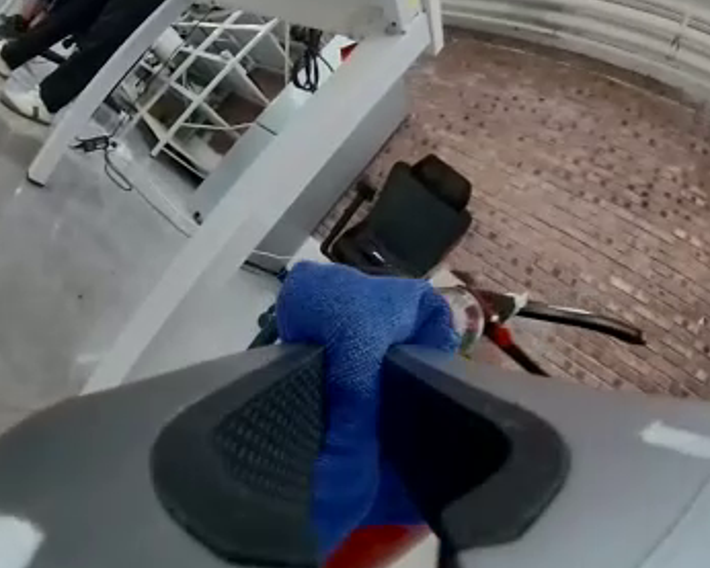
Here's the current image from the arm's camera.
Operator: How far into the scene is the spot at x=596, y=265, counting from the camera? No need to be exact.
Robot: ~1.4 m
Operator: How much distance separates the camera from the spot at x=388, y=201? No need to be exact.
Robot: ~1.5 m
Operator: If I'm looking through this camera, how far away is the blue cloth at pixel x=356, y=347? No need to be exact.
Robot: ~0.1 m
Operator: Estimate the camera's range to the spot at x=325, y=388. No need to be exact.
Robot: ~0.1 m
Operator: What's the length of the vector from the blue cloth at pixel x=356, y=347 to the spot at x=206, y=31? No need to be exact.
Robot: ~4.4 m
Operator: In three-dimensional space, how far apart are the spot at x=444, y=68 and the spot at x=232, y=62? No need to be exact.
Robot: ~1.7 m
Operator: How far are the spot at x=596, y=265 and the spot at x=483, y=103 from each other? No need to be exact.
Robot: ~1.3 m
